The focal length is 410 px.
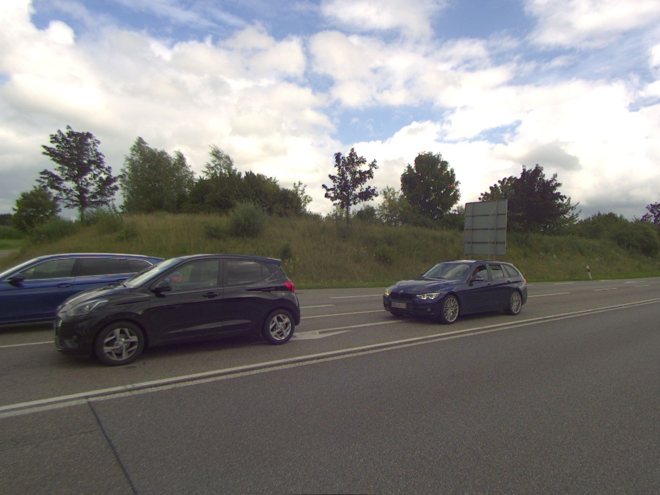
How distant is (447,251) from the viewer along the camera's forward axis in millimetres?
31902

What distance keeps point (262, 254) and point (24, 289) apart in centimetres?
1717

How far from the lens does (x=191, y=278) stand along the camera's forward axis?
7448 mm

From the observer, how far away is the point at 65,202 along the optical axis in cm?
3553

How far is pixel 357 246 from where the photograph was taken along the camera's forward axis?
2806 centimetres

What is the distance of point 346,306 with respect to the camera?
11.5 meters

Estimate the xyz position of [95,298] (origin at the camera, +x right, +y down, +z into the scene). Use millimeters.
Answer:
(-3091, 653, 5403)

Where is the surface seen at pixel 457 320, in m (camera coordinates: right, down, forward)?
(2.90, 1.60, 9.22)

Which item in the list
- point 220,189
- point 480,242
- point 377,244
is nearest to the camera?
point 377,244

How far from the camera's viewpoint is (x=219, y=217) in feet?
98.2

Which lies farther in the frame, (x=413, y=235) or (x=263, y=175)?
(x=263, y=175)

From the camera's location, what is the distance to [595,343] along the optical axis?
702cm

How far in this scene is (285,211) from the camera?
36.6 m

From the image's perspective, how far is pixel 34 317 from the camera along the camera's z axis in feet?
25.4

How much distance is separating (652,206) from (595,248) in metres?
29.2

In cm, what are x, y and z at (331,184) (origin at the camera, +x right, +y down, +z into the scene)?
(10, -453, 3053)

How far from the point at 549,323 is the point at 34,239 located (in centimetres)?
3212

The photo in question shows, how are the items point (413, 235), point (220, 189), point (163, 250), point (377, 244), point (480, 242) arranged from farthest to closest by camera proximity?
point (220, 189) > point (413, 235) > point (480, 242) > point (377, 244) > point (163, 250)

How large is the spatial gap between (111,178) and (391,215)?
24935 mm

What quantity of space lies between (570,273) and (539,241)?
12.1m

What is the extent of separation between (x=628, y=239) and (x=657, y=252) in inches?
300

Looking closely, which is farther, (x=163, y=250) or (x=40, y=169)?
(x=40, y=169)

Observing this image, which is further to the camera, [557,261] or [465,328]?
[557,261]
